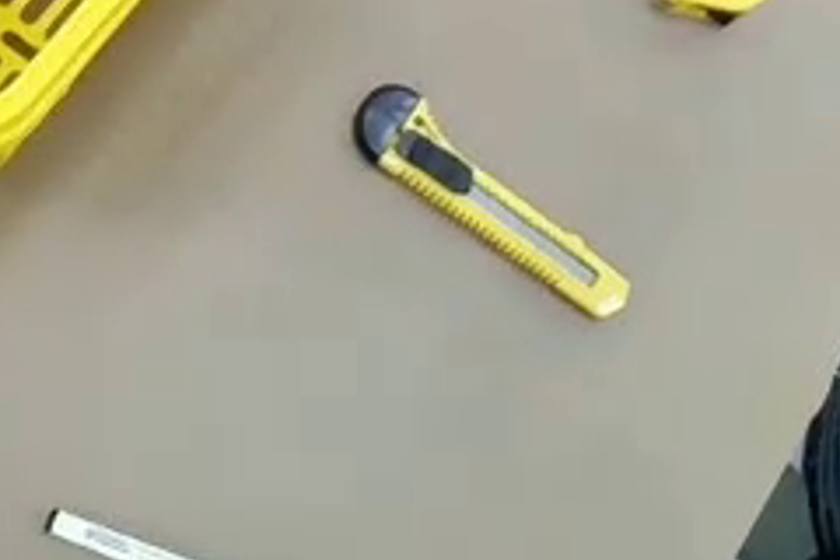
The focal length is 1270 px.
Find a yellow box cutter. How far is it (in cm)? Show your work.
Location: (397, 131)
Endpoints: (364, 101), (607, 317)
Apparent span = √((607 - 364)² + (317 - 101)²) = 325 px
True span ≈ 14.3 cm
Distance from the camera = focal length · true span / apparent span = 1270 · 14.3 / 325 = 55.9 cm
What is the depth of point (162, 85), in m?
0.530
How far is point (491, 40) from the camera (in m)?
0.556
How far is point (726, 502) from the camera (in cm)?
55.7
